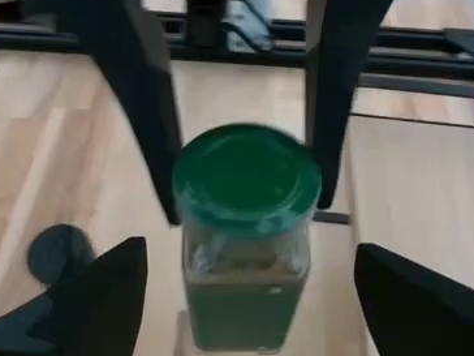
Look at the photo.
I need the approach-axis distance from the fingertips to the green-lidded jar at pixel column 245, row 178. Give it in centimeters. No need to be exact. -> 2 cm
